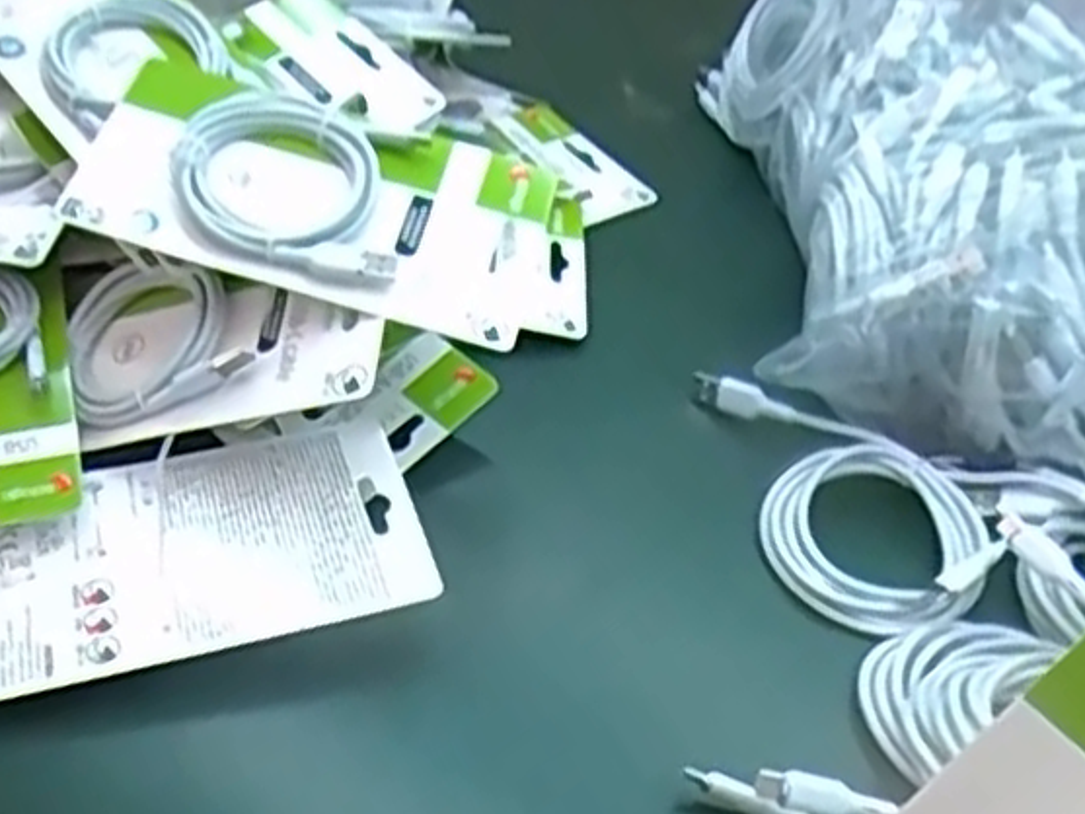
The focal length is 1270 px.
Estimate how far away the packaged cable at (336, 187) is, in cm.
49.4
